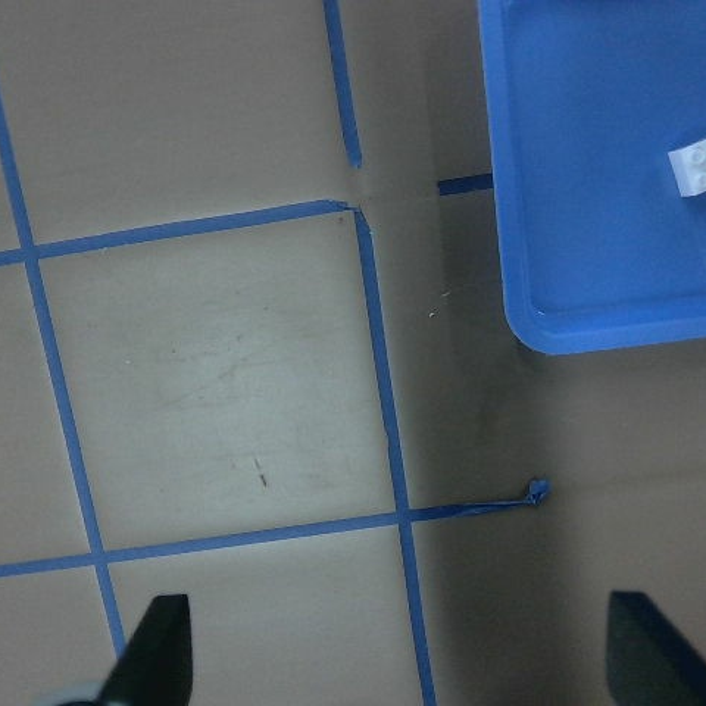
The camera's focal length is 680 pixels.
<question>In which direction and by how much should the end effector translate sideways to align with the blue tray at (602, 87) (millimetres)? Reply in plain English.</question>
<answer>Estimate: 159 millimetres to the right.</answer>
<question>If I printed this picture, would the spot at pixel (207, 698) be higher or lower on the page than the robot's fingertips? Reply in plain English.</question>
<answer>In the picture, the spot at pixel (207, 698) appears lower than the robot's fingertips.</answer>
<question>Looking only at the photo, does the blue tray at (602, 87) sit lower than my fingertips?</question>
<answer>No.</answer>
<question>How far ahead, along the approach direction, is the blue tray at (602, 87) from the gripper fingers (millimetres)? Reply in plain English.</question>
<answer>Estimated 324 millimetres.</answer>
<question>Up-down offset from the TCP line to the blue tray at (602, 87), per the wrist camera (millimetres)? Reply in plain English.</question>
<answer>That's 207 millimetres up, gripper frame.</answer>
